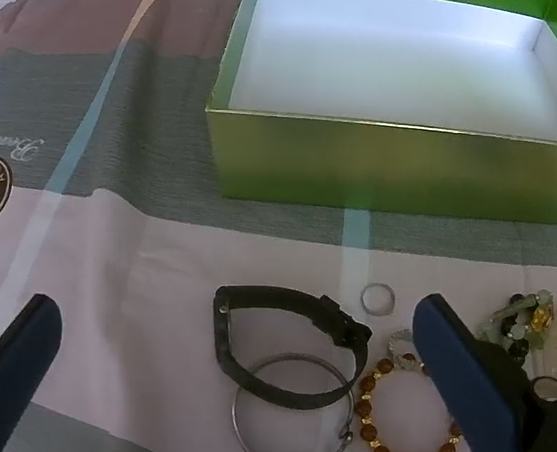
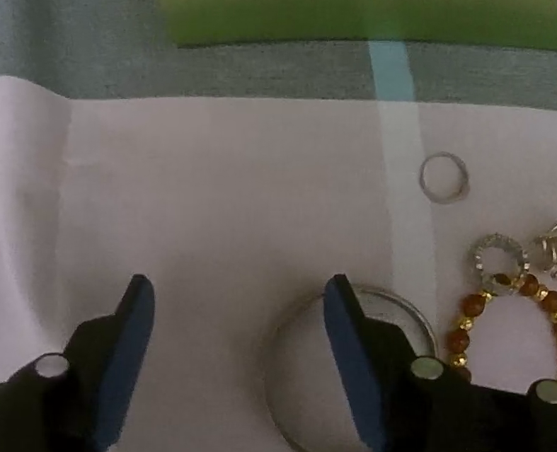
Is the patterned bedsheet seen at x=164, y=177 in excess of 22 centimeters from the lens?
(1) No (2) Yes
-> 1
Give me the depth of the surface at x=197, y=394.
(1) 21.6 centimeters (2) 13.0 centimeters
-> 2
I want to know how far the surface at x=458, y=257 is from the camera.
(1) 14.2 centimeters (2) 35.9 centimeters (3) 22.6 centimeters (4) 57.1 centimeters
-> 1
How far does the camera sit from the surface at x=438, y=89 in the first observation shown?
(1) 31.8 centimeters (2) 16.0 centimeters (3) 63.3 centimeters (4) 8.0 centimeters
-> 1
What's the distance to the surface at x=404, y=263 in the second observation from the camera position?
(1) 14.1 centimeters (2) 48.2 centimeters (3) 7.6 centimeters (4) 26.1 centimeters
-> 1
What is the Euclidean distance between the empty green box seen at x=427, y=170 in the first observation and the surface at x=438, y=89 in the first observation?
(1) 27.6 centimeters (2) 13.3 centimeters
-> 2
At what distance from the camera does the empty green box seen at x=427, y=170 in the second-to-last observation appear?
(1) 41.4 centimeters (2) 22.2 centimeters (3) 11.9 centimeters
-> 2
